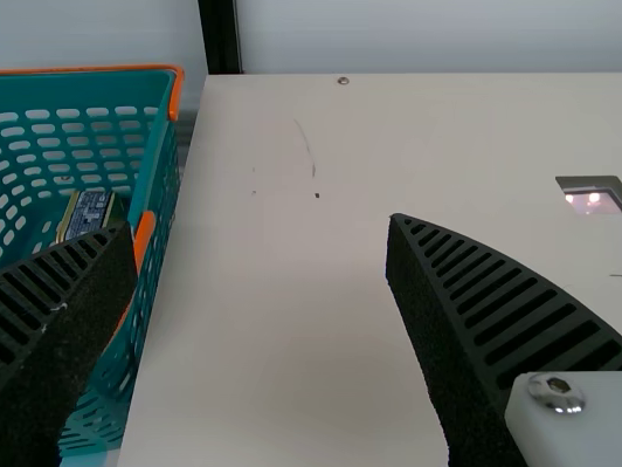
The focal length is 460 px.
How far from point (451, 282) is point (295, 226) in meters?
0.29

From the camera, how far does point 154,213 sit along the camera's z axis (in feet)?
1.09

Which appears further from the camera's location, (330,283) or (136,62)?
(136,62)

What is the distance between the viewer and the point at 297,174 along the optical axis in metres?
0.43

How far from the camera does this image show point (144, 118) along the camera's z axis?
505 mm

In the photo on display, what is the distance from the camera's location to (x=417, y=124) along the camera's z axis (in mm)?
485

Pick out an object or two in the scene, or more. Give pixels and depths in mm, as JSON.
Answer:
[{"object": "teal plastic basket", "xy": [163, 187], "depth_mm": 365}]

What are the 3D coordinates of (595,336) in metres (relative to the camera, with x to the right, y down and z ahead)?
(0.051, 0.019, 0.084)

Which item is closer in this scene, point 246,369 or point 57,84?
point 246,369

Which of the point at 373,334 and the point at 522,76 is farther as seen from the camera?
the point at 522,76

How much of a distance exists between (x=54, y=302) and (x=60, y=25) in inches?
23.34

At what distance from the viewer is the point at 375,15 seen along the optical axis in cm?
55.9

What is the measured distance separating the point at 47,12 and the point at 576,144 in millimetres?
622

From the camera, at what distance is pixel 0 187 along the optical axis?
0.51 m

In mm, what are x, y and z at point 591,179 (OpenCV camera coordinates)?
(264, -51, 436)

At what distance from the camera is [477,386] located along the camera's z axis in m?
0.08

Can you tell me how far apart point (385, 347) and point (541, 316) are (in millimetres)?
238

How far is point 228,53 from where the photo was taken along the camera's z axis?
1.775ft
